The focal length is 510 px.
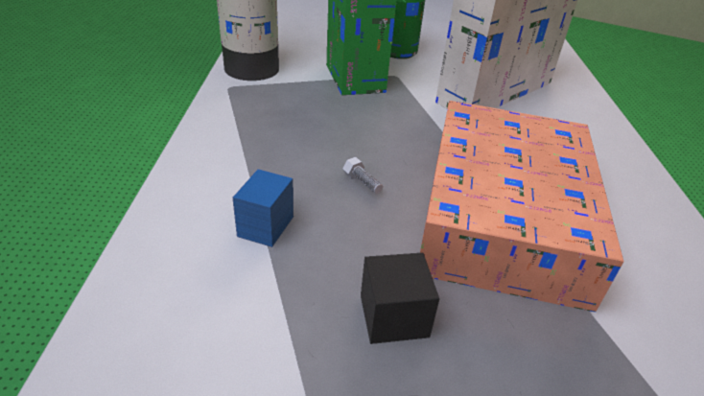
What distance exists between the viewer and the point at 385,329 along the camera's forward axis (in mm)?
369

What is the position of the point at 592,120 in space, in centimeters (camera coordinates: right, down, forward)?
(33.0, -10.6, 67.6)

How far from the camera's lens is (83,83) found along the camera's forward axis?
7.516ft

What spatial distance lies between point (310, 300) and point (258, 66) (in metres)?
0.39

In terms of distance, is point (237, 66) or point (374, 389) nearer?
point (374, 389)

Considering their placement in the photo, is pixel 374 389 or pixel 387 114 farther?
pixel 387 114

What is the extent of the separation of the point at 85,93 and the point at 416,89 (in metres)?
1.97

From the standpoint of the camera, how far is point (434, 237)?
0.40 metres

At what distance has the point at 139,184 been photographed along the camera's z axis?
5.803 ft

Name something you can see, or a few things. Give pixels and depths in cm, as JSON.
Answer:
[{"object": "block", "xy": [264, 207], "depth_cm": 42.5}, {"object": "bolt", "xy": [359, 173], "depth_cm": 52.5}, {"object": "jar", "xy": [408, 17], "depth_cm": 74.4}, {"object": "box", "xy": [506, 34], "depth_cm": 60.6}]

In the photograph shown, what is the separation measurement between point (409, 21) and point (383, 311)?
0.53 meters

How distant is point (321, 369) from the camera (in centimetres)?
36.1

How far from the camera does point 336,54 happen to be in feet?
2.24

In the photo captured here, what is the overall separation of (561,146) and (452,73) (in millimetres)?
198

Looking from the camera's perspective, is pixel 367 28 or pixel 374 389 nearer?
pixel 374 389

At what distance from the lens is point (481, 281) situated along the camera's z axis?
1.380 ft

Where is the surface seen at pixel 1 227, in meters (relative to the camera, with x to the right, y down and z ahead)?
(-1.041, 0.089, 1.573)

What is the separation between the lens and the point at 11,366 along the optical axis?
1223mm
